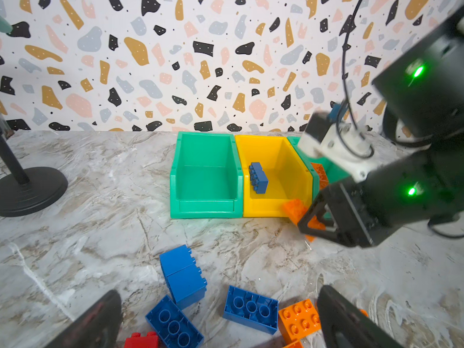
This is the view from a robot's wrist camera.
Prompt: With equal real widths, which would appear wider in the image: the blue lego at column 250, row 309 or the blue brick at column 259, row 179?
Response: the blue lego

Prompt: Would a student be correct in claiming the camera is closer to the blue lego at column 250, row 309 than to the blue brick at column 259, row 179?
Response: yes

